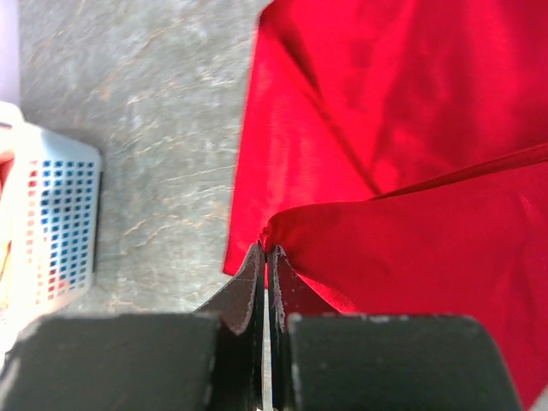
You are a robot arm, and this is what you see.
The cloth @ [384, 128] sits 22.8 cm from the camera.
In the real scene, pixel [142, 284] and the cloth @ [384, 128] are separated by 31.6 cm, point to point.
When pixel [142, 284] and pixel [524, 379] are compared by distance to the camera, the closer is pixel [524, 379].
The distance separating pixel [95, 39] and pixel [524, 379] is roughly 53.9 cm.
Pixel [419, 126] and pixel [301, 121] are 8.7 cm apart.
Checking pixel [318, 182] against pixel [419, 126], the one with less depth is pixel [419, 126].
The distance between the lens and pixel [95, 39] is 42.3 cm.
